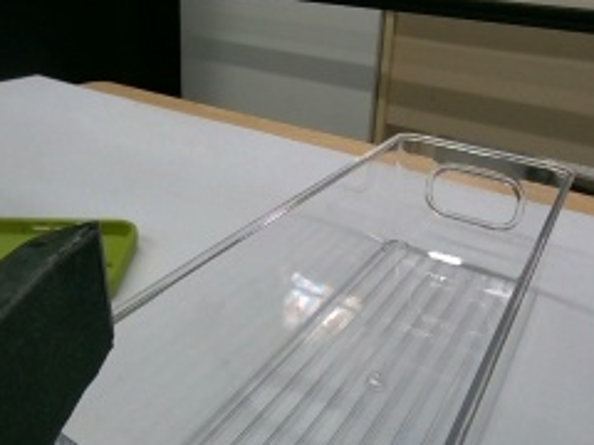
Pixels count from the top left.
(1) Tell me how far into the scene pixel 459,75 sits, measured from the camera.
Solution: It's 1414 millimetres away.
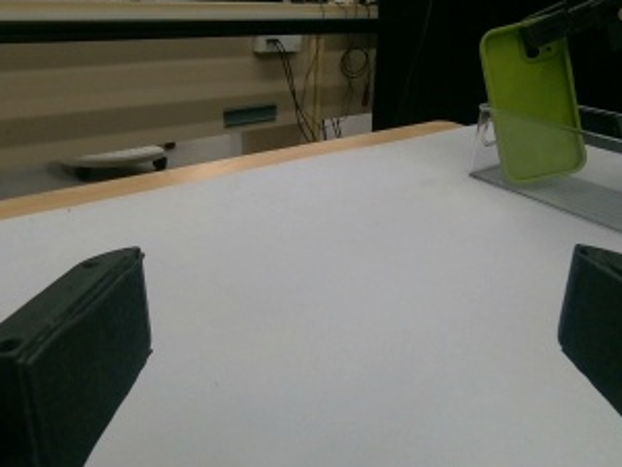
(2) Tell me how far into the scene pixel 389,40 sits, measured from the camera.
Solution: It's 1482 millimetres away.
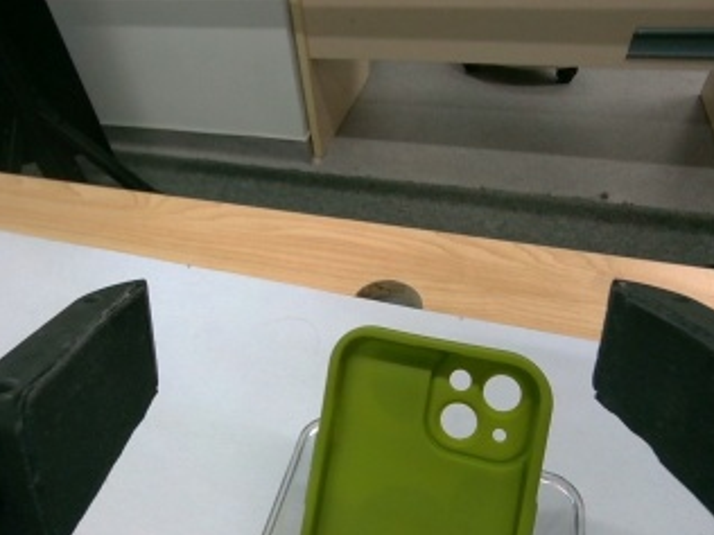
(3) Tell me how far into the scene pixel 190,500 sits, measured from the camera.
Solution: It's 242 millimetres away.
